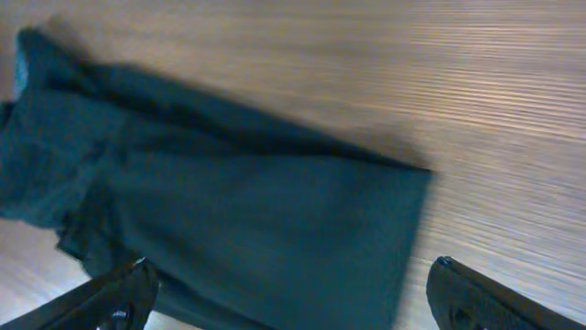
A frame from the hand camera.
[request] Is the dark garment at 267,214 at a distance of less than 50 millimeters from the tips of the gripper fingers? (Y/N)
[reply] N.
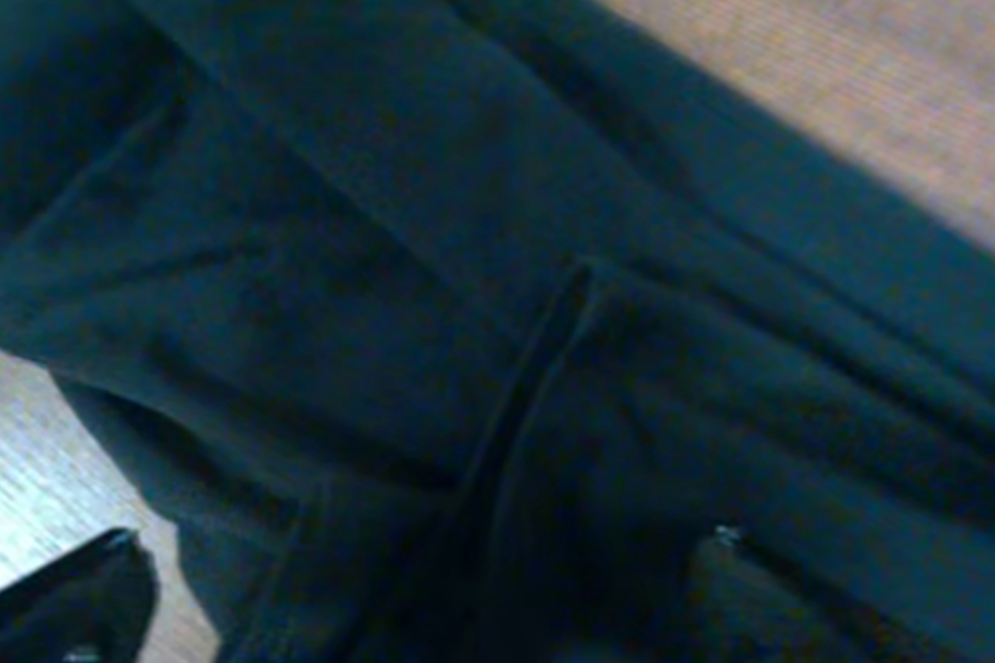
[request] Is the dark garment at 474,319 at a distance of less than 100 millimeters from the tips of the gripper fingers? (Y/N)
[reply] Y.
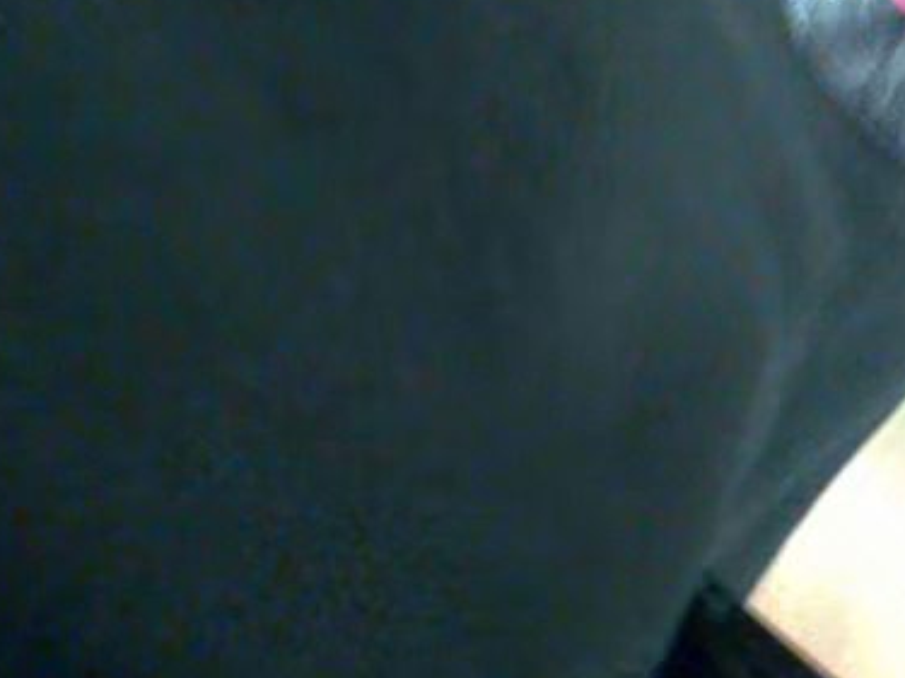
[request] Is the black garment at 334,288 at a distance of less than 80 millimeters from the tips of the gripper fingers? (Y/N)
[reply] Y.
